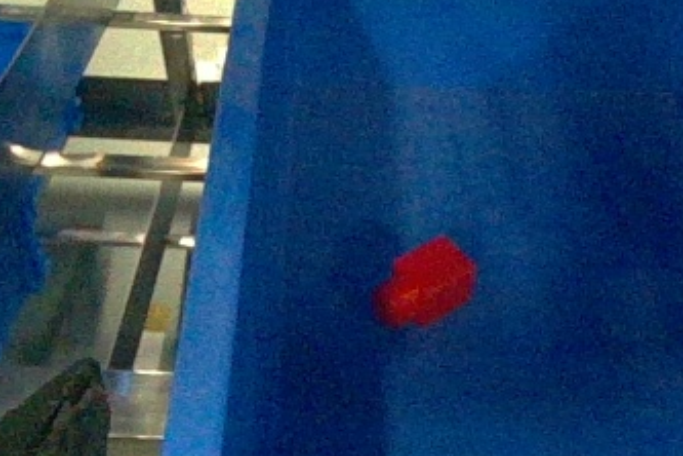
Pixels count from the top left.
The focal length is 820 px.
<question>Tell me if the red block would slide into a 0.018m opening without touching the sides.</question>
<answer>no</answer>
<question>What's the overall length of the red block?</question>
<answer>I'd say 0.064m.</answer>
